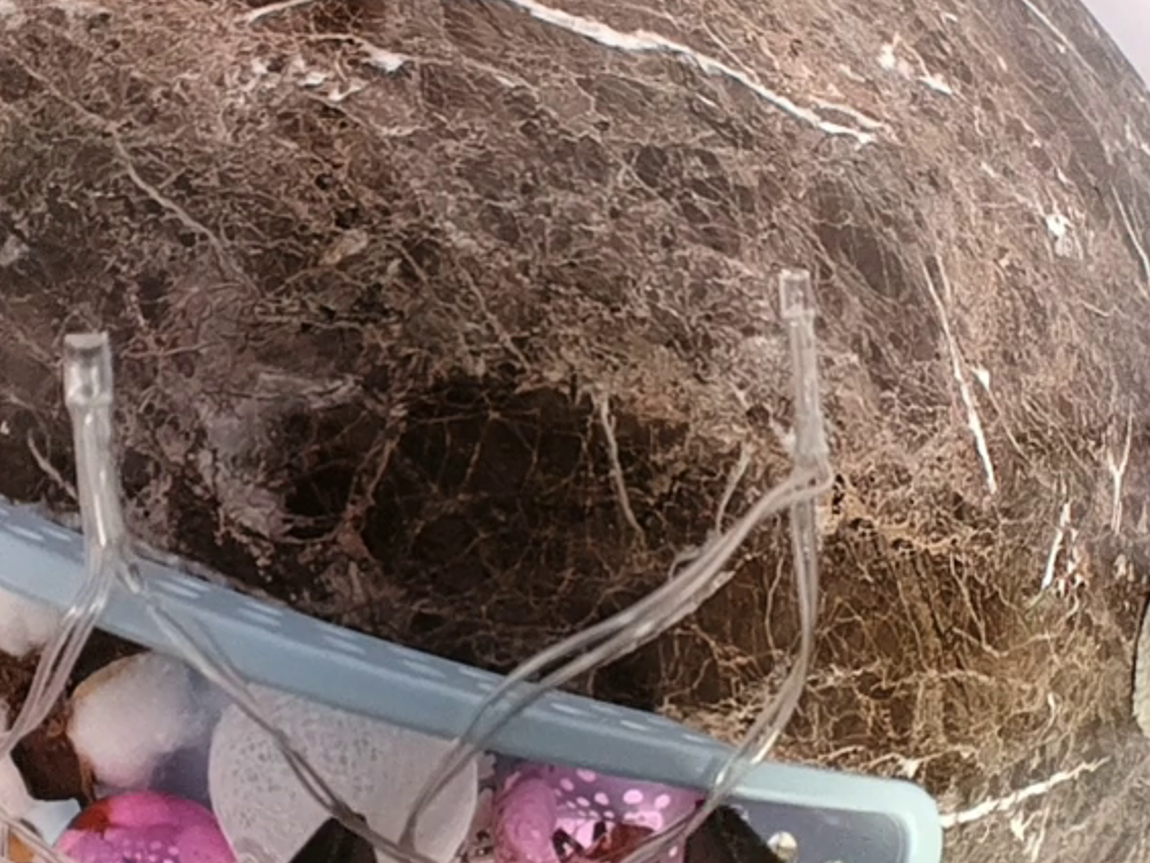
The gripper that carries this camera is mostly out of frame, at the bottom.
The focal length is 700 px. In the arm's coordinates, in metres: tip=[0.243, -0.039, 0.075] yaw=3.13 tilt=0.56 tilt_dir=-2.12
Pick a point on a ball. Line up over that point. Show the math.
Ball: pixel (543, 859)
Going straight down, the gripper lands at: (443, 724)
Offset right in the image: about 0.011 m
Offset up in the image: about -0.019 m
Image right, in the arm's axes = (cos(yaw), sin(yaw)) = (cos(3.13), sin(3.13)) = (-1.000, 0.012)
Image up, in the arm's axes = (-sin(yaw), cos(yaw)) = (-0.012, -1.000)
Move = offset right * image right + offset up * image up = 0.011 * (-1.000, 0.012) + (-0.019) * (-0.012, -1.000) = (-0.011, 0.019) m
Target = tip + move = (0.243, -0.039) + (-0.011, 0.019) = (0.232, -0.020) m
Length of the move = sqrt((-0.011)^2 + 0.019^2) = 0.022 m
Already lined up (within 0.02 m)? 0.022 >= 0.02, so no
